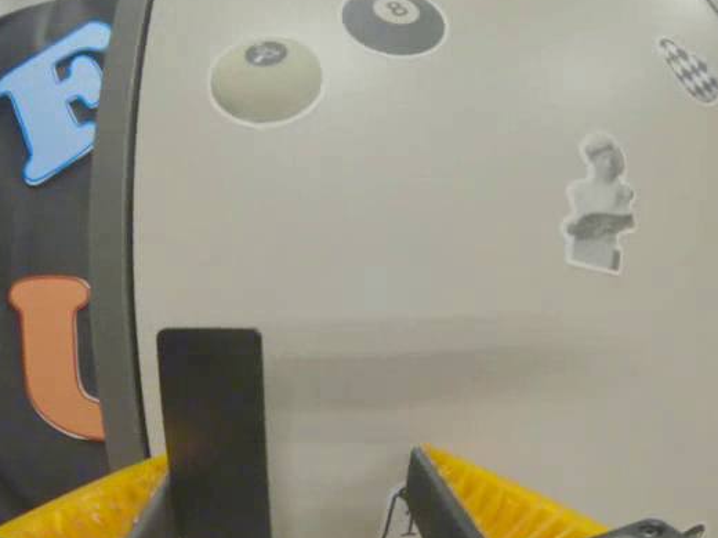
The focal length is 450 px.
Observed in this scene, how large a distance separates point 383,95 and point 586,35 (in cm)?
12.7

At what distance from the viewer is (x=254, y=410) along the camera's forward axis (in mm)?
116

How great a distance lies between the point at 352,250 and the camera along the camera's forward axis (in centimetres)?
16.0

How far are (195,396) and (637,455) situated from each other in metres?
0.199

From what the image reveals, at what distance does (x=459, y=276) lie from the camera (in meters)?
0.163

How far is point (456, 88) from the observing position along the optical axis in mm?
169

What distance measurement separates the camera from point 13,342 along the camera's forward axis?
58.2 centimetres

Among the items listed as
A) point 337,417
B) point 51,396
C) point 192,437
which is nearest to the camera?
point 192,437

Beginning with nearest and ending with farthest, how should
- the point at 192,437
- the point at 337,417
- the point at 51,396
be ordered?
the point at 192,437 → the point at 337,417 → the point at 51,396

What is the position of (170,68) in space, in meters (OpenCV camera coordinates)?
(-0.074, -0.098, 0.159)

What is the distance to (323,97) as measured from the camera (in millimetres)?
164

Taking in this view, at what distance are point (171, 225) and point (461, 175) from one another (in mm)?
110

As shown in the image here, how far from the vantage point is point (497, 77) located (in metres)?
0.172

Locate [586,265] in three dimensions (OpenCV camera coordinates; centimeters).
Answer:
(9.4, -0.3, 17.0)

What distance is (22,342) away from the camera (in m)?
0.585

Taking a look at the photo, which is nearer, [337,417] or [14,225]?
[337,417]

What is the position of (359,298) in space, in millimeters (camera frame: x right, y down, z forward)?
(0, 12, 159)

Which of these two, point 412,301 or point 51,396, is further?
point 51,396

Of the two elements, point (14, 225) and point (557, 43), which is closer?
point (557, 43)

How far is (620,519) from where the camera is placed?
167mm

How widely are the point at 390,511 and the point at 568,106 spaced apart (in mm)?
208

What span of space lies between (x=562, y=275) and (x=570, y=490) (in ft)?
0.359

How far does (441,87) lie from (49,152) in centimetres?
77.1
